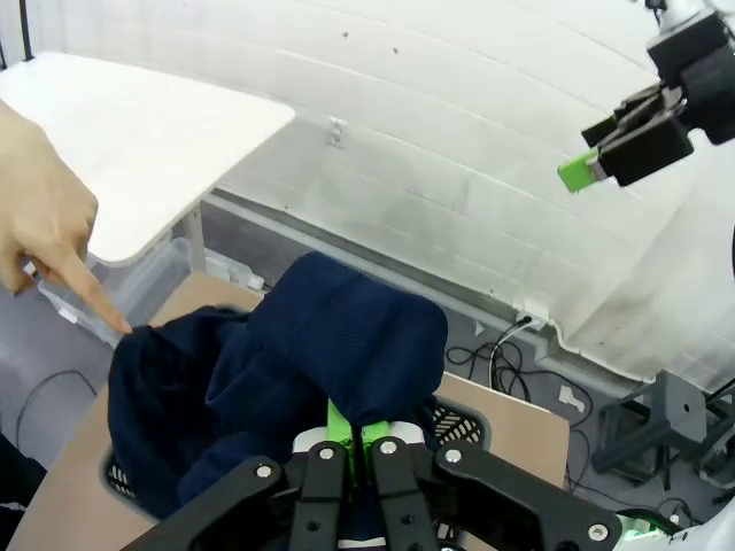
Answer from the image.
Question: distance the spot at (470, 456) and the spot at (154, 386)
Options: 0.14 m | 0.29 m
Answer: 0.29 m

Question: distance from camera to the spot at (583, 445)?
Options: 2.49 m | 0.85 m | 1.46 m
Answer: 1.46 m

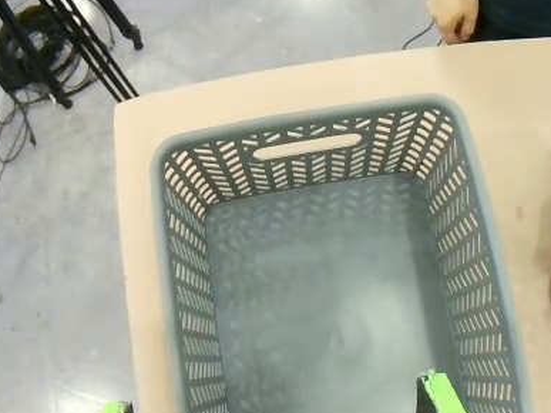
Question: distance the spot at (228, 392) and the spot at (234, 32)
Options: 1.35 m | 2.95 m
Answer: 1.35 m

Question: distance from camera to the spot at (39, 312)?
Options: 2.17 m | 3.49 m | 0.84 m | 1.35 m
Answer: 1.35 m

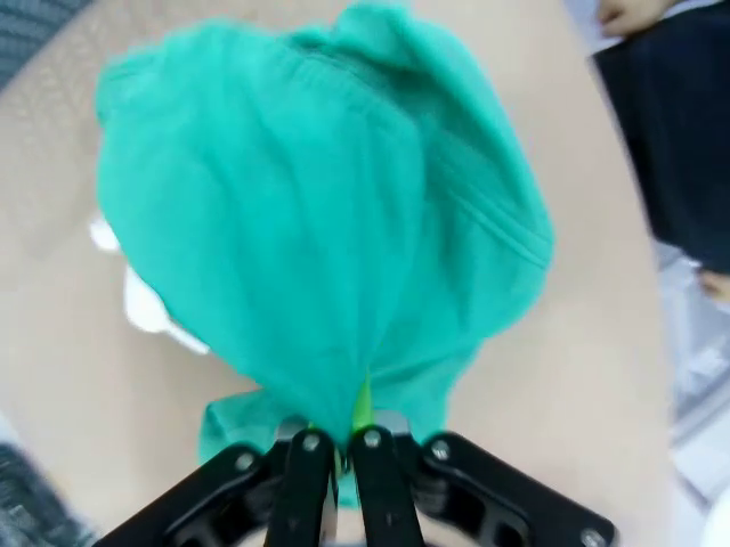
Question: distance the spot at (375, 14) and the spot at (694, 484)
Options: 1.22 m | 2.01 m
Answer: 2.01 m

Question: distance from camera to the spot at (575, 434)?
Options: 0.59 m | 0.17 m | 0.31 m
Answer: 0.31 m

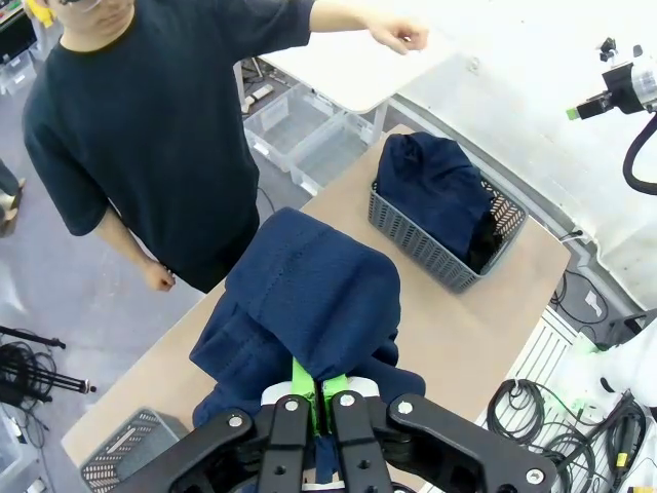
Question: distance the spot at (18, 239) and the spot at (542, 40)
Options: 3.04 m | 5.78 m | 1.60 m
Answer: 3.04 m

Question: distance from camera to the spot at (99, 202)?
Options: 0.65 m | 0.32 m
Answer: 0.65 m

